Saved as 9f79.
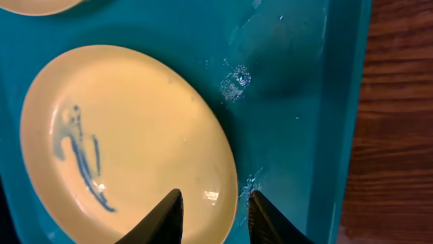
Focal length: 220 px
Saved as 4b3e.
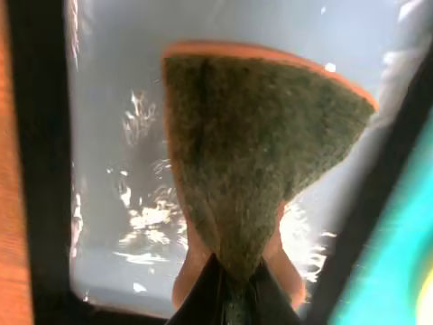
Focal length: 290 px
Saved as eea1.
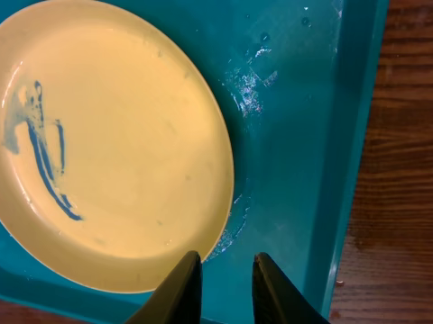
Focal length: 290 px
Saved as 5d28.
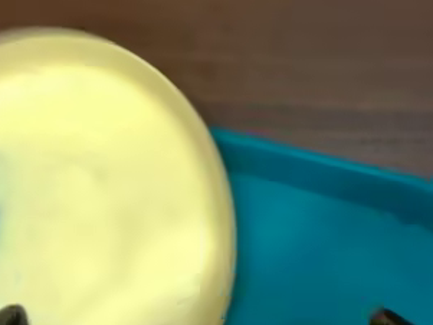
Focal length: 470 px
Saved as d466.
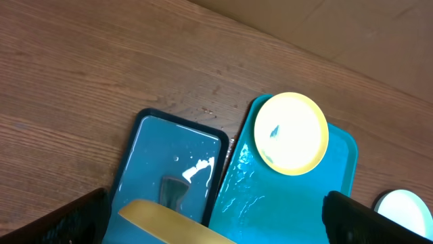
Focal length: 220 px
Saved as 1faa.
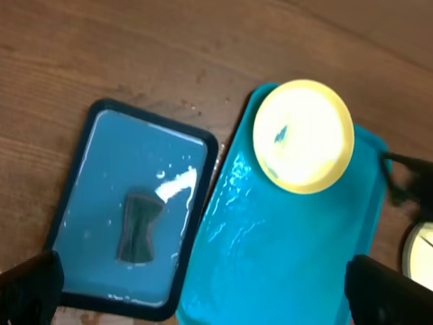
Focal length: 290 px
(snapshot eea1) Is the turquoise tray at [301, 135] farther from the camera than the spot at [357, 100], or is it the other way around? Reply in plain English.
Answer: Farther: the turquoise tray at [301, 135]
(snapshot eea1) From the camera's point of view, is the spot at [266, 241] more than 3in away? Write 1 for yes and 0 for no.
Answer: 1
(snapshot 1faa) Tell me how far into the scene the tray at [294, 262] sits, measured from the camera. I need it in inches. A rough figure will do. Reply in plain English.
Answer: 19in from the camera.
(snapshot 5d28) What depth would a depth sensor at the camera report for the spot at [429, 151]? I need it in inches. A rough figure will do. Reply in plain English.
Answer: I'd estimate 8in.
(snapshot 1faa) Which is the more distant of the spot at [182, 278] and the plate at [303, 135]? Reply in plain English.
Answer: The farther one is the plate at [303, 135].
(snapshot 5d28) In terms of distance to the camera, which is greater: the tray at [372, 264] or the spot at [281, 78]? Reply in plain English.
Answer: The spot at [281, 78] is the more distant one.
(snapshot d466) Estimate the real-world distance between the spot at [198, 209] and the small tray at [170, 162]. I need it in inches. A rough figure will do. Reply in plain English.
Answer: Estimated: 4in.
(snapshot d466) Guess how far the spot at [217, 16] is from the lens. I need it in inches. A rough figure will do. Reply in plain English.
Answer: The camera is 21in from the spot at [217, 16].
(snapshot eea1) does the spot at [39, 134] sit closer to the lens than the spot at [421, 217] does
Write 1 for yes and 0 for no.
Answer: 0
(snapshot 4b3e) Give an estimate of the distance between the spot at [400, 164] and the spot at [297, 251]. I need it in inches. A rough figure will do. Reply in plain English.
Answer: Straight line: 4in.
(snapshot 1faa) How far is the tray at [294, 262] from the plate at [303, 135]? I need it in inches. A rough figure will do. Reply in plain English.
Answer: They're about 8in apart.
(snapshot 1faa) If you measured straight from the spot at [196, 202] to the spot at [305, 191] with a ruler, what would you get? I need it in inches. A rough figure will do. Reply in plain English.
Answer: Roughly 7in.
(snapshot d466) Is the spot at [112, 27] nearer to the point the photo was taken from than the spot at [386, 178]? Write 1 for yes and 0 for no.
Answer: 1
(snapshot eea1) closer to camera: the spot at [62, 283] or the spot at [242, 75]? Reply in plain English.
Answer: Closer: the spot at [242, 75]
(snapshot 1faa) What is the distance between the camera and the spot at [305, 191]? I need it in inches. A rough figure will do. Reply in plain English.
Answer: I'd say 20in.
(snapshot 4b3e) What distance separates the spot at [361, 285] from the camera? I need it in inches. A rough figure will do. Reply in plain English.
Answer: That's 8in.
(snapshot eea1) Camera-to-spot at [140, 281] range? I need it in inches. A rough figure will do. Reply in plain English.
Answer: The camera is 8in from the spot at [140, 281].
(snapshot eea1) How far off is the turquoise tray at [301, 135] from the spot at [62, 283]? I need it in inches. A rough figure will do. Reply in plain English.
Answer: Somewhere around 9in.
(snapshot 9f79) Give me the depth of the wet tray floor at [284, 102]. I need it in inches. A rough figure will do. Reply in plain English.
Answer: 6in from the camera.
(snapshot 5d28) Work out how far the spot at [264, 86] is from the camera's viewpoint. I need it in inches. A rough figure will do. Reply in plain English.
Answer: It's about 9in away.
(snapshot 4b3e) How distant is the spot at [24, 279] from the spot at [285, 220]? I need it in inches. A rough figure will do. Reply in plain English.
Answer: It comes to 8in.
